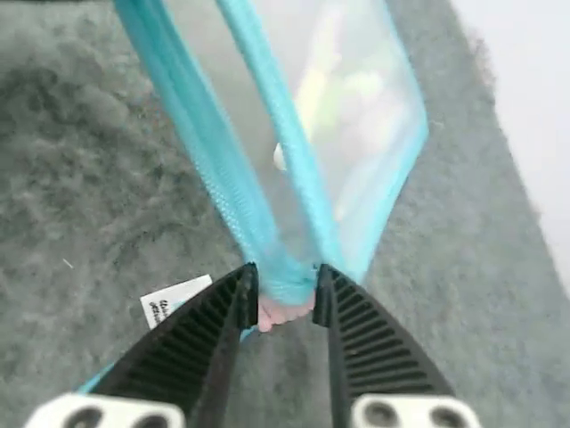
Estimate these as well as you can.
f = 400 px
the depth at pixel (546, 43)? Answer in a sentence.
Pixel (546, 43) lies at roughly 35.6 cm from the camera.

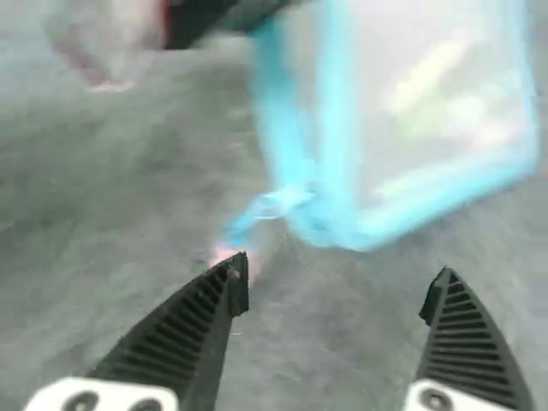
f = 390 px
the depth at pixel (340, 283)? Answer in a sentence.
Pixel (340, 283) lies at roughly 23.6 cm from the camera.

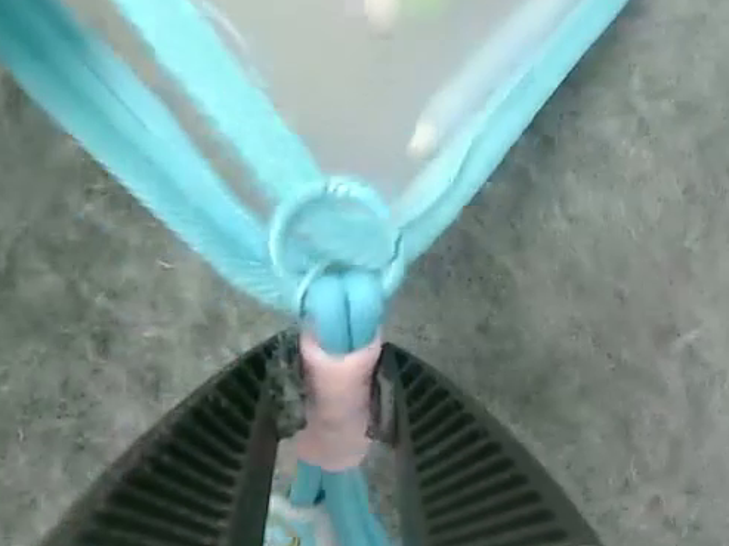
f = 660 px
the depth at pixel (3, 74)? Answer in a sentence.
Pixel (3, 74) lies at roughly 20.3 cm from the camera.

